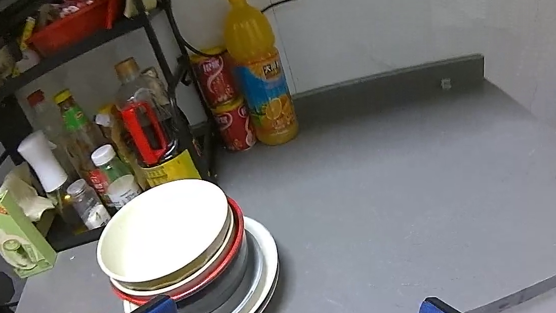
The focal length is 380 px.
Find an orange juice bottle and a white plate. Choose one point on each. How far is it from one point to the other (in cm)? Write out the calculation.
Orange juice bottle: at (248, 30), depth ≈ 53.4 cm
White plate: at (160, 231), depth ≈ 36.6 cm
Offset in the image plane ≈ 31.0 cm
Depth offset = 53.4 − 36.6 = 16.8 cm
Distance = √(offset in the image plane² + depth offset²) = √(31.0² + 16.8²) = 35.3 cm
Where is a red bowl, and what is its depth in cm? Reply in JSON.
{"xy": [216, 270], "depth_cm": 33.6}
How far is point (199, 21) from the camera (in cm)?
58.5
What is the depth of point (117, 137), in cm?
53.9
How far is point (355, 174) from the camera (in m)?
0.553
